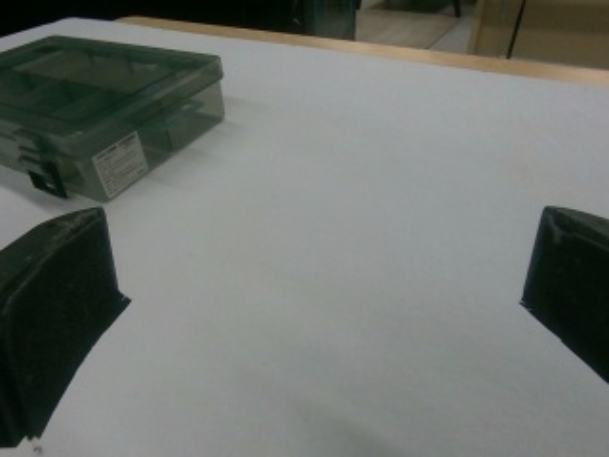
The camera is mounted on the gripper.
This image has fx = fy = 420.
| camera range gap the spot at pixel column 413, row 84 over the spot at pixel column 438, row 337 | 196 mm. |
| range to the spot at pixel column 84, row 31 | 557 mm. |
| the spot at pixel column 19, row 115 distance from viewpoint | 242 mm. |
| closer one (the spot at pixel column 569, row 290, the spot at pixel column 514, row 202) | The spot at pixel column 569, row 290. |
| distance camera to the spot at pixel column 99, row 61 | 330 mm. |
